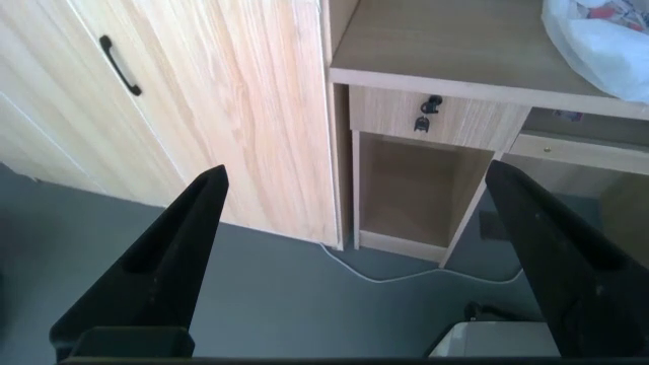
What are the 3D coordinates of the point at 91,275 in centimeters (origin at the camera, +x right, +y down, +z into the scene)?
(-74.2, 27.6, 105.6)

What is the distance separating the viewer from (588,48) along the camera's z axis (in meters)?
0.477

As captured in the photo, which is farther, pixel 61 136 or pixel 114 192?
pixel 114 192

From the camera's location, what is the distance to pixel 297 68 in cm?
54.5

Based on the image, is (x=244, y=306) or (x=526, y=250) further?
(x=244, y=306)

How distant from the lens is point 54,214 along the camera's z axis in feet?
3.992

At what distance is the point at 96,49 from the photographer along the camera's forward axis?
0.621 meters

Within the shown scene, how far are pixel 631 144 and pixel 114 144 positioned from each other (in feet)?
3.693

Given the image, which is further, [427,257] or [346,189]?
[427,257]

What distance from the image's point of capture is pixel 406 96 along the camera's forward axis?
563 millimetres

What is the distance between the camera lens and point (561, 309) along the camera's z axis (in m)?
0.089

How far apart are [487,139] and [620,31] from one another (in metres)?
0.224

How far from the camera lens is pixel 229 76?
0.590 meters

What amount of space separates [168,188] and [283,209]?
0.360 metres

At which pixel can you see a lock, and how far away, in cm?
(431, 106), 55.3 cm

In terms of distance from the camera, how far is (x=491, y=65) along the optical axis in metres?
0.541

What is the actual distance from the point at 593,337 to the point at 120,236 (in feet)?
4.332

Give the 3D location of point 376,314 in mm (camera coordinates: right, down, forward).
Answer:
(157, 372, 979)
